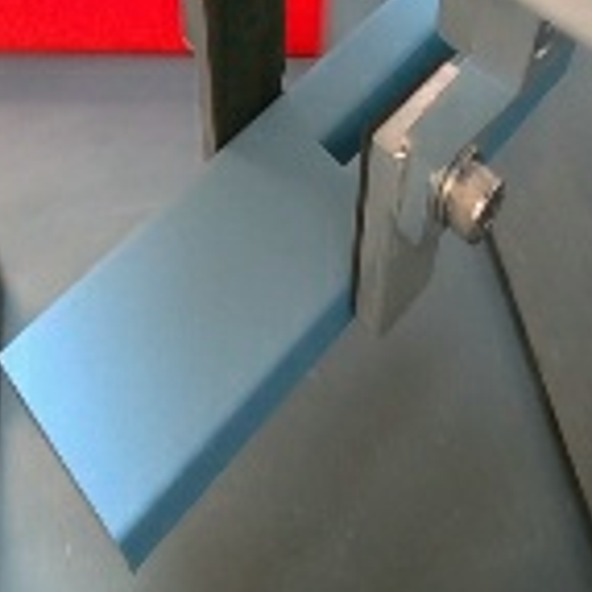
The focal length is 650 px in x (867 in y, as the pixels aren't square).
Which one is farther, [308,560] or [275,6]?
[308,560]

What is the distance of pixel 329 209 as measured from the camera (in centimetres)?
15.0

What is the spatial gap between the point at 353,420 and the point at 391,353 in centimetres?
2.9

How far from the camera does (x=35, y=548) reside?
0.21 m

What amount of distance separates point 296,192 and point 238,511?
0.10 m

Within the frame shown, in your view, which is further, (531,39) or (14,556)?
(14,556)

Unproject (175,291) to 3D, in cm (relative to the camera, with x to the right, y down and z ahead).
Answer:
(-2.6, -0.1, 13.9)

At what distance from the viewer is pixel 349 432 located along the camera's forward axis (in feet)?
0.79

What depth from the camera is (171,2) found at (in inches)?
12.65

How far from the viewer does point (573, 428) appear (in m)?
0.24

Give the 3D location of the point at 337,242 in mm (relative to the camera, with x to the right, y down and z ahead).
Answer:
(9, -9, 146)

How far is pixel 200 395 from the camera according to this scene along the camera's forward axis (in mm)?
129

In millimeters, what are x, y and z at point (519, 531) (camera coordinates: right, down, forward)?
(80, 63, 228)

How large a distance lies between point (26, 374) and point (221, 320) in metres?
0.04

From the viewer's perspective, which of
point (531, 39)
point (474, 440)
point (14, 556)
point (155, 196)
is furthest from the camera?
point (155, 196)

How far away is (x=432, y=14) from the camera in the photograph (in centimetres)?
18.1

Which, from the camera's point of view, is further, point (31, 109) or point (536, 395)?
point (31, 109)

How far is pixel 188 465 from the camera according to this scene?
124mm

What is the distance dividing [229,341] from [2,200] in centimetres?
19.2

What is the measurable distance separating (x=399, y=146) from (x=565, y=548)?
0.16 meters

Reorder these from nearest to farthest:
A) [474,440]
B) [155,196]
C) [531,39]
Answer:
[531,39] < [474,440] < [155,196]

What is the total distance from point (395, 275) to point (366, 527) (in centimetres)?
11.2

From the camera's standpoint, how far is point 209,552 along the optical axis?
21.5cm
